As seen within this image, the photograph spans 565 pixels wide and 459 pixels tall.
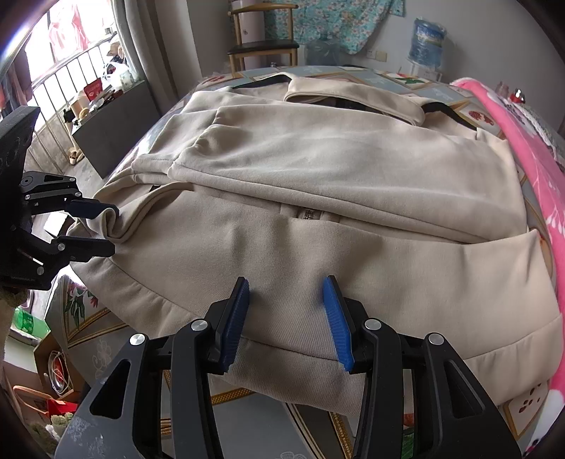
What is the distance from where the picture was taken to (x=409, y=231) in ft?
0.461

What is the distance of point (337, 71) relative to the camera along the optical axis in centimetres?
38.1

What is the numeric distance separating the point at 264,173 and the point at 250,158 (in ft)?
0.130

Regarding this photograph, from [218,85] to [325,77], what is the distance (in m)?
0.223

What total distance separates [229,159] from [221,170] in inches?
0.90

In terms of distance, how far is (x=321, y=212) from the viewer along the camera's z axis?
0.509ft

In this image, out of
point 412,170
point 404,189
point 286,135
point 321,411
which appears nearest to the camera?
point 321,411

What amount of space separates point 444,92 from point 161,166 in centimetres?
55.3

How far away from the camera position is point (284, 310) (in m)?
0.114

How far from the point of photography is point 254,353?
102 millimetres

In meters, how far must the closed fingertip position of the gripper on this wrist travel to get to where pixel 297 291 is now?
0.010

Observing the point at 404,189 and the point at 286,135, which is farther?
the point at 286,135

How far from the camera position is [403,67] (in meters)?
1.185

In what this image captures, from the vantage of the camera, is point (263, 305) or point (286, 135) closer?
point (263, 305)

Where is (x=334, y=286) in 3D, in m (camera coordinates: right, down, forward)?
(0.024, 0.028, 0.108)

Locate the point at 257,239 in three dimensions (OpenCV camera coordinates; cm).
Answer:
(-2.0, 0.5, 14.1)

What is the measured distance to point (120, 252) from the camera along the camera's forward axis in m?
0.144

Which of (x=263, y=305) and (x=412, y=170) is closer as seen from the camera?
(x=263, y=305)

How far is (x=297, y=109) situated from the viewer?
231 millimetres

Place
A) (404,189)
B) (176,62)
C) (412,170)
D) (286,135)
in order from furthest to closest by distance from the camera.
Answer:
(176,62) > (286,135) > (412,170) > (404,189)

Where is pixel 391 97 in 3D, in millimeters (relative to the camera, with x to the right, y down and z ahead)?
(142, -184, 232)

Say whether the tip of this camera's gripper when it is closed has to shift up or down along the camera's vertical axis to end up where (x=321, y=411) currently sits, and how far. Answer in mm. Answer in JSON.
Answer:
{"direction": "down", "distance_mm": 69}

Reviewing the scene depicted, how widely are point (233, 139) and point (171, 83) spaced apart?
1.650 m

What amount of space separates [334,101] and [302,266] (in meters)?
0.241

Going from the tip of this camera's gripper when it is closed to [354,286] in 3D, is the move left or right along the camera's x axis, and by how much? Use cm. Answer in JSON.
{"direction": "right", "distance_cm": 3.8}

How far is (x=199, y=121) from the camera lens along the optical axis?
223 millimetres

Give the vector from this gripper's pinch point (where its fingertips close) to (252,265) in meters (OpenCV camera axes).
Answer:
(-0.023, -0.016, 0.003)
